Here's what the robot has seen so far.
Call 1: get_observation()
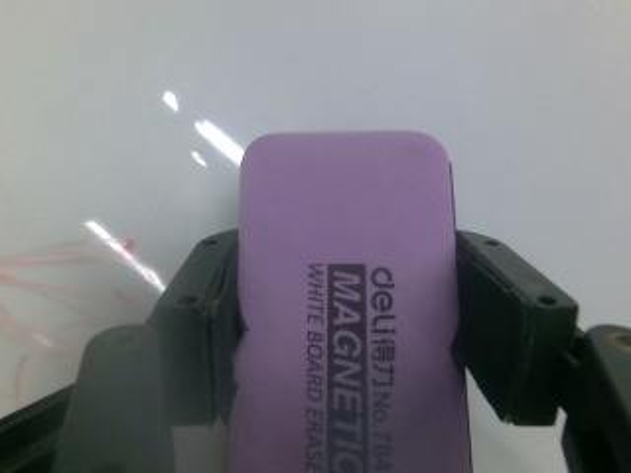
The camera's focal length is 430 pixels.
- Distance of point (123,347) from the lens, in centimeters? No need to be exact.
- 6 cm
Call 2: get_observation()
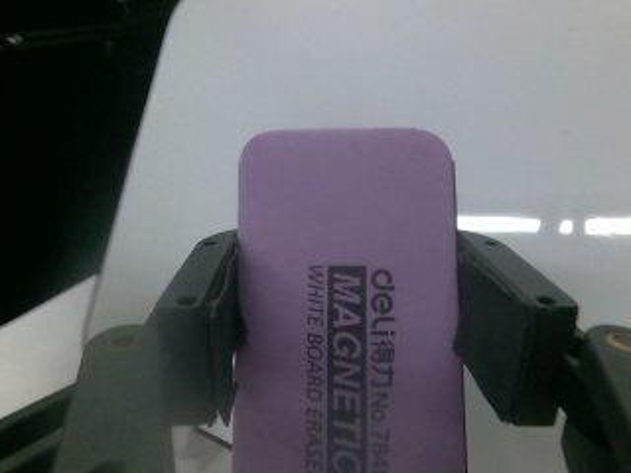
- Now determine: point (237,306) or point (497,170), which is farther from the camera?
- point (497,170)
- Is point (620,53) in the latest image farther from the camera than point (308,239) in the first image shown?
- yes
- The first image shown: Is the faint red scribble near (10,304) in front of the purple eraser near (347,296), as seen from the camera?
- no
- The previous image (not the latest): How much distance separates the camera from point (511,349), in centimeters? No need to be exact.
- 7 cm
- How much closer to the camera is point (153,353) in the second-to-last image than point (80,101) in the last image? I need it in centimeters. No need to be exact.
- 127 cm
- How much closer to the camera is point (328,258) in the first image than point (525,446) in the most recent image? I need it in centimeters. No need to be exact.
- 5 cm
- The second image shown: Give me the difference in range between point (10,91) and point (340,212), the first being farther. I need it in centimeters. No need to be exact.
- 110 cm
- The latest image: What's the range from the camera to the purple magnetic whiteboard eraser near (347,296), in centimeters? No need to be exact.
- 9 cm
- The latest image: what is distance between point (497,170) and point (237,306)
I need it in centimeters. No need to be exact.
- 13 cm
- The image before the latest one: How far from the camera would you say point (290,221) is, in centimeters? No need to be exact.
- 9 cm
